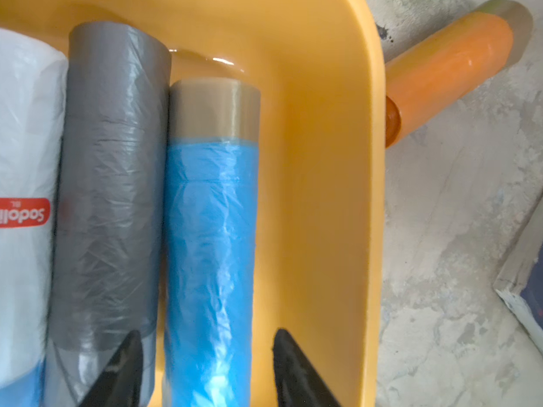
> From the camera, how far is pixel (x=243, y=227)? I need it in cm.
13.4 centimetres
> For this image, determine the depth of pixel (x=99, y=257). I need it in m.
0.104 metres
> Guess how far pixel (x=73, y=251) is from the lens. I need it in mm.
100 millimetres
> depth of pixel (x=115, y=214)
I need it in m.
0.107 metres
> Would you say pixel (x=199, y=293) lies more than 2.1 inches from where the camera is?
yes
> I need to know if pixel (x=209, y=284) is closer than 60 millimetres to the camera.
no
